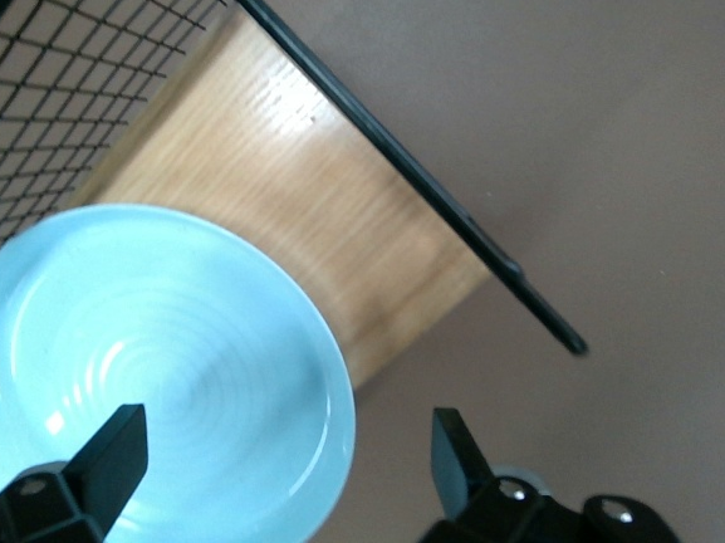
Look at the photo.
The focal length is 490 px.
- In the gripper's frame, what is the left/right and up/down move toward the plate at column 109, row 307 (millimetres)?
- Left by 88 millimetres and up by 23 millimetres.
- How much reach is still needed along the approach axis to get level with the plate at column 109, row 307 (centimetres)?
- ~6.3 centimetres.
